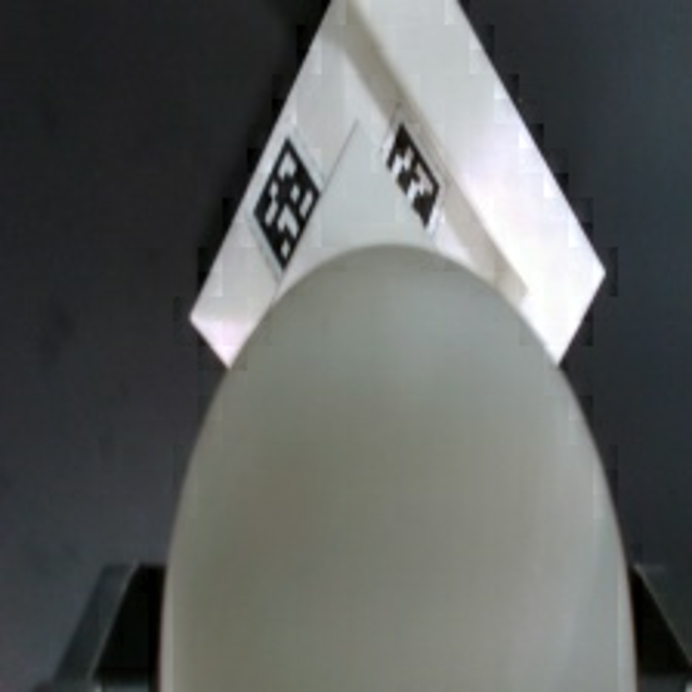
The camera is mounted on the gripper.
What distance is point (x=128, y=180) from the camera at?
184mm

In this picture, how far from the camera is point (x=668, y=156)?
198mm

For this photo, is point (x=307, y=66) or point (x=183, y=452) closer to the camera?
point (x=307, y=66)

